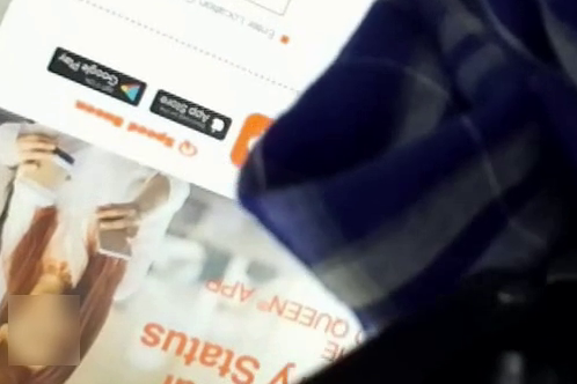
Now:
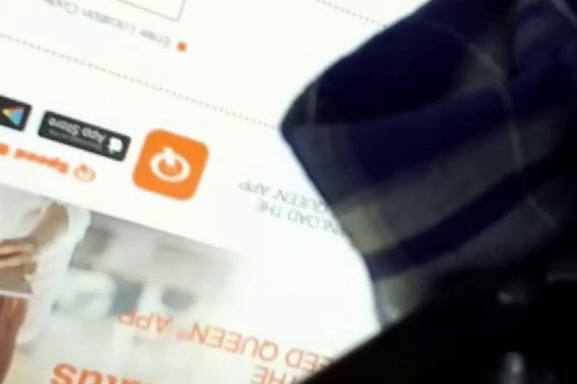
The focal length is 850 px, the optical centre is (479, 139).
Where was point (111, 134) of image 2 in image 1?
[215, 115]
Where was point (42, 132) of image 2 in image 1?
[153, 108]
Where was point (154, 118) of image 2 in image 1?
[254, 103]
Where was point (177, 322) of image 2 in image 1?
[259, 293]
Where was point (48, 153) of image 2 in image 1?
[157, 128]
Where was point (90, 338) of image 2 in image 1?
[180, 301]
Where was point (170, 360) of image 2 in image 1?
[250, 328]
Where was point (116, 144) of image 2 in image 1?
[218, 124]
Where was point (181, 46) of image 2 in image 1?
[284, 39]
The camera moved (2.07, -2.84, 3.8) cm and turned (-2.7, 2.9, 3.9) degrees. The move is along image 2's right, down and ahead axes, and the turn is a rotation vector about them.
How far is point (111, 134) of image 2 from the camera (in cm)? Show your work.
Same point in image 1: (215, 115)
Lens distortion: small
Corrected for the turn = (215, 115) rotated by (2.7, -2.9, -3.9) degrees = (164, 94)
Disparity in x = 164 - 111 = 53 px
Pixels from centre = 164 - 479 = -315 px
Depth = (focal length * move right - pixels from centre * move ahead) / disparity = (850 * 2.07 - (-315) * 3.8) / 53 = (1759.5 - (-1197)) / 53 = 2956.5 / 53 = 55.8 cm
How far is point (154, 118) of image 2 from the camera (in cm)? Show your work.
Same point in image 1: (254, 103)
Lens distortion: small
Corrected for the turn = (254, 103) rotated by (2.7, -2.9, -3.9) degrees = (203, 79)
Disparity in x = 203 - 154 = 49 px
Pixels from centre = 203 - 479 = -276 px
Depth = (focal length * move right - pixels from centre * move ahead) / disparity = (850 * 2.07 - (-276) * 3.8) / 49 = (1759.5 - (-1048.8)) / 49 = 2808.3 / 49 = 57.3 cm
